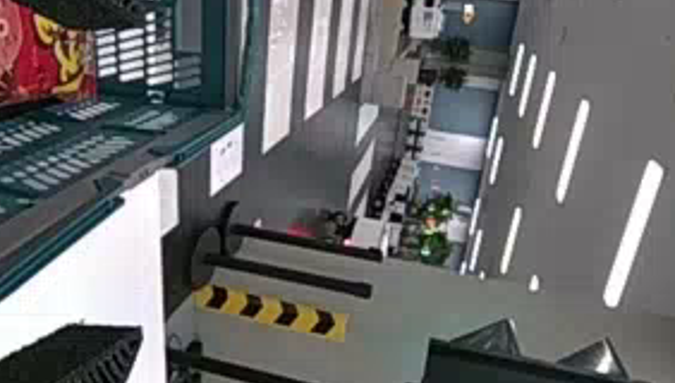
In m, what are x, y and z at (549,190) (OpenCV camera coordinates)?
(2.869, -0.019, 7.040)

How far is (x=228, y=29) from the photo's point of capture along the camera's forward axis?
417 mm

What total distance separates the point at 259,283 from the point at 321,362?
1.708ft

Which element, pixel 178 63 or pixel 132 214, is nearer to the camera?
pixel 178 63

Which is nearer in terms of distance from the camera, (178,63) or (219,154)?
(178,63)

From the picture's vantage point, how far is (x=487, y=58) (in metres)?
13.644

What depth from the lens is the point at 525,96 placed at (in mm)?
10268

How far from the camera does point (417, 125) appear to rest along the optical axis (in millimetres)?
14294

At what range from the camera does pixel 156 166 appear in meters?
0.337

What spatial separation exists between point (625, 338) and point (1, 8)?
3076 millimetres

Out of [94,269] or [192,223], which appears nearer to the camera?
[94,269]

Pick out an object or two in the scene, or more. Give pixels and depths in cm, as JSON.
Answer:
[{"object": "ceiling lights", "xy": [633, 235], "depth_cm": 399.9}]

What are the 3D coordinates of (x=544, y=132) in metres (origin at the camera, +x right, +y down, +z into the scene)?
(3.213, -0.915, 8.041)

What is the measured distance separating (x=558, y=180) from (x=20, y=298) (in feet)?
22.857

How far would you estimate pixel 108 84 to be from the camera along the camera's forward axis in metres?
0.464

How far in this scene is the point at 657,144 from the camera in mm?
3905

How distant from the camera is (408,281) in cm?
301.9

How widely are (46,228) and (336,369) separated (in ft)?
8.456
